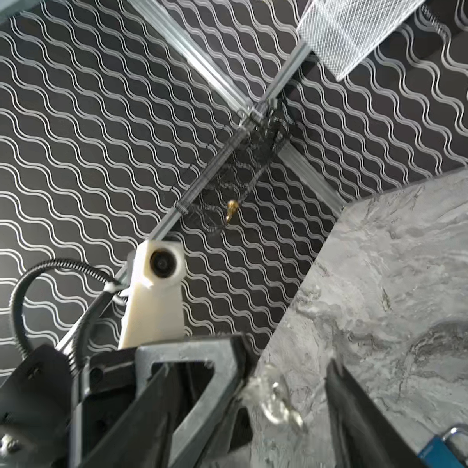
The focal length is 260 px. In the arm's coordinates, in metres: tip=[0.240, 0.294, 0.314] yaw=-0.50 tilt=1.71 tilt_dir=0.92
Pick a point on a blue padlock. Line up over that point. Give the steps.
Blue padlock: at (432, 454)
Where the gripper would land: below the image
Offset right in the image ≈ -0.023 m
Offset up in the image ≈ 0.128 m
Image right, in the arm's axes = (cos(yaw), sin(yaw)) = (cos(-0.50), sin(-0.50)) = (0.878, -0.479)
Image up, in the arm's axes = (-sin(yaw), cos(yaw)) = (0.479, 0.878)
Move = offset right · image right + offset up · image up = -0.023 · (0.878, -0.479) + 0.128 · (0.479, 0.878) = (0.041, 0.123) m
Target = tip + move = (0.240, 0.294) + (0.041, 0.123) = (0.281, 0.417) m
Distance to move = √(0.041² + 0.123²) = 0.130 m
Lined up before moving (within 0.02 m)? 0.130 ≥ 0.02, so no
